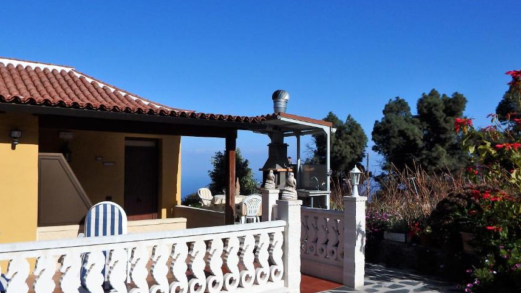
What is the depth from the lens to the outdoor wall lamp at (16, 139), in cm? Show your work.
Edge pixels: (16, 129), (14, 149)
Physical size across the view: about 32.7 cm
Size in the image = sqrt((16 - 14)^2 + (149 - 129)^2) = 20 px
Focal length: about 390 px
Distance from the camera = focal length * physical size / size in the image = 390 * 32.7 / 20 = 637.7 cm
